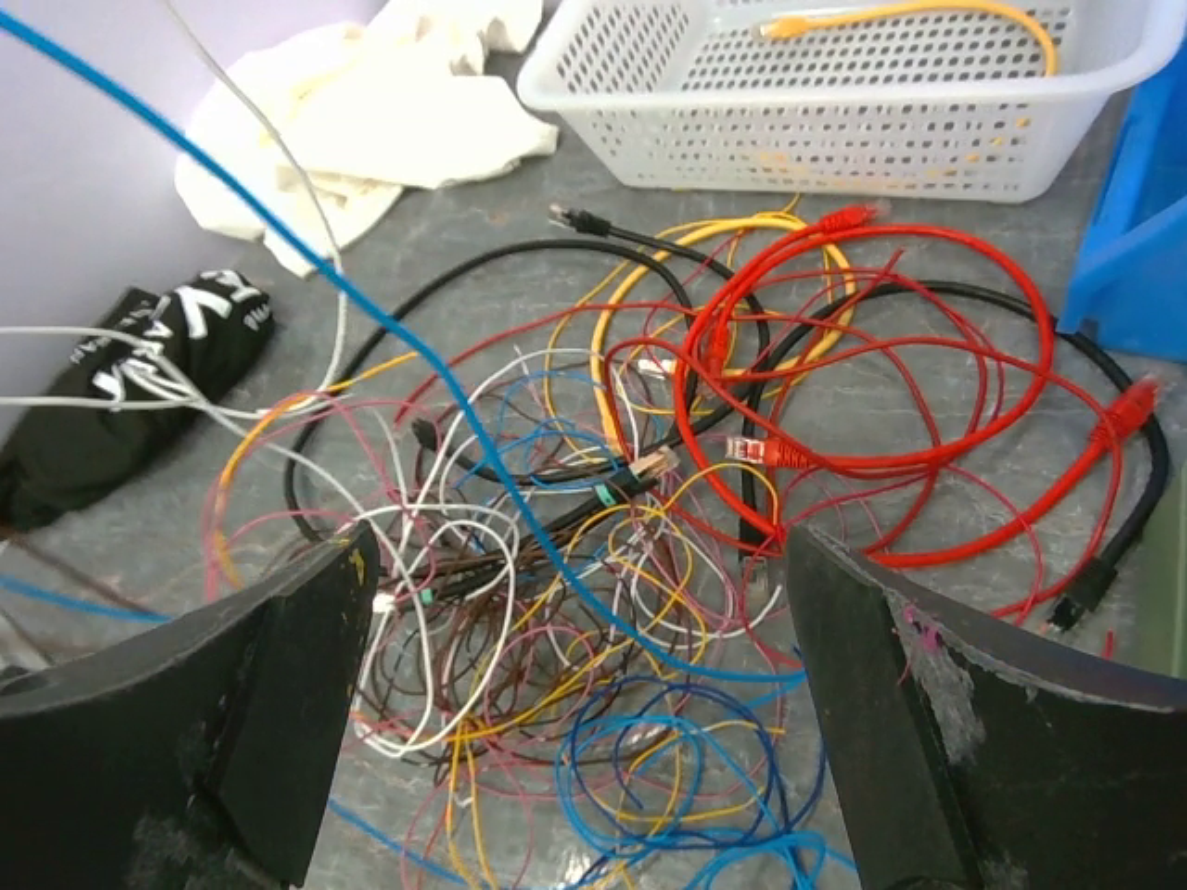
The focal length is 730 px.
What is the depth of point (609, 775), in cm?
33.3
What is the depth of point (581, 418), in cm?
44.3
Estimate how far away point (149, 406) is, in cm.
53.3
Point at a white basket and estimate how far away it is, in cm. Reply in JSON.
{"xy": [933, 102], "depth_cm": 33.7}
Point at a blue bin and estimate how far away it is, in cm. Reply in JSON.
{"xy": [1126, 295], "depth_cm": 31.5}
